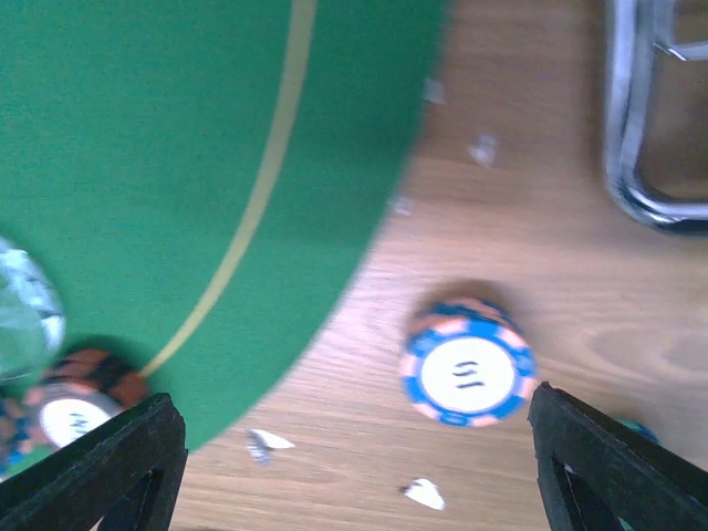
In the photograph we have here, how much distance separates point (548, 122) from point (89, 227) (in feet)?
0.467

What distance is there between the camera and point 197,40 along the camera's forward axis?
0.375 feet

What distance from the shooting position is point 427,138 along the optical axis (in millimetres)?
119

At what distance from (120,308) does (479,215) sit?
4.89 inches

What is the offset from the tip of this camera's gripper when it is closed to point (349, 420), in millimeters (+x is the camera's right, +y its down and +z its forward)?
(-3, 25, 66)

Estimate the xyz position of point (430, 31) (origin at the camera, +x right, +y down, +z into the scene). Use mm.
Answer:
(19, -59, 108)

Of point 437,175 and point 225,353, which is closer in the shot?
point 437,175

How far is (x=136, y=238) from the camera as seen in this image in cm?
13.9

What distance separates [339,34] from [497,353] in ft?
0.323

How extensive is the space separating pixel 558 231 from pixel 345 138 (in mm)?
67

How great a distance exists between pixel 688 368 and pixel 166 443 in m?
0.155

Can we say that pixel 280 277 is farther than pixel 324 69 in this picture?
Yes

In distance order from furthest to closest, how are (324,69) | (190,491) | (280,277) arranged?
(190,491) → (280,277) → (324,69)

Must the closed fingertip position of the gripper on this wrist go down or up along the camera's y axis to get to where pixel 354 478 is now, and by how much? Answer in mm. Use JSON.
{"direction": "down", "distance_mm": 52}

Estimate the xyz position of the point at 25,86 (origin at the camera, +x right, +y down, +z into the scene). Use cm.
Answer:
(-9.5, -5.2, 12.3)

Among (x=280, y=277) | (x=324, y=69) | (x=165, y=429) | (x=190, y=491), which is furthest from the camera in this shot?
(x=190, y=491)

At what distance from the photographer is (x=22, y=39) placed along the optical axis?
0.389 ft

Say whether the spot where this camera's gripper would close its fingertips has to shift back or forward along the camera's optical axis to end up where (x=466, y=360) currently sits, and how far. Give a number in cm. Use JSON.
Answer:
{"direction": "forward", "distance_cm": 3.4}

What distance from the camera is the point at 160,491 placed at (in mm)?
85

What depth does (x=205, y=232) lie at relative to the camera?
0.445 ft

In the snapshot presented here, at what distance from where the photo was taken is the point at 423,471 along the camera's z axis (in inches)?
6.62

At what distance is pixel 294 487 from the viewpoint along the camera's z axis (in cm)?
17.9

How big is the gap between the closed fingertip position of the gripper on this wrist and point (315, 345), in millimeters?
57

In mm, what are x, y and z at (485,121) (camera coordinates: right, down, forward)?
(35, -39, 116)

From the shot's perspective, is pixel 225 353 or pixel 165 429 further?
pixel 225 353

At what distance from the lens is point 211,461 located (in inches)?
6.99

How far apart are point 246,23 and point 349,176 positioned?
4.8 cm
